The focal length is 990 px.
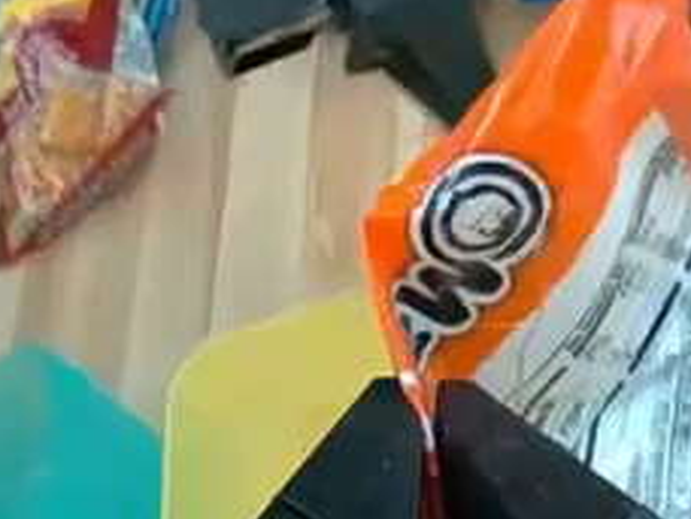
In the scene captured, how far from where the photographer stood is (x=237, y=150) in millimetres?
449

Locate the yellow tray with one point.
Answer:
(265, 408)

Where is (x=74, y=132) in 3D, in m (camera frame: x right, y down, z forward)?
(-0.122, -0.057, 0.449)

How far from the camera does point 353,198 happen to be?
39.7 cm

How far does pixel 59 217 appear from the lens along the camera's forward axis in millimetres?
483

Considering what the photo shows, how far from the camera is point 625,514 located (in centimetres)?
7.6

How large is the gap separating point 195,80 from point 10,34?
3.52 inches

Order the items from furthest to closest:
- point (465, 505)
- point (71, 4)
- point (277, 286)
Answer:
point (71, 4)
point (277, 286)
point (465, 505)

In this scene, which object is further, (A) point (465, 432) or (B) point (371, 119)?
(B) point (371, 119)

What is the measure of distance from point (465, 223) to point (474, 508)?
39mm

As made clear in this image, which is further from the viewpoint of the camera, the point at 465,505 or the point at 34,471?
the point at 34,471

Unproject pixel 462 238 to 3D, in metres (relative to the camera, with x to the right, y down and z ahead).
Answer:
(0.014, -0.002, 0.115)

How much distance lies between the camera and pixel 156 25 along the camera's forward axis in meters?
0.50

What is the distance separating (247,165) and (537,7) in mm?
143

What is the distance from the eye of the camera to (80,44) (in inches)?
17.66

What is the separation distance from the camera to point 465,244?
0.12 meters

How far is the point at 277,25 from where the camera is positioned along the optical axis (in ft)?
0.76

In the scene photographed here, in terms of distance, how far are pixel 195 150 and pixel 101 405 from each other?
0.488 feet
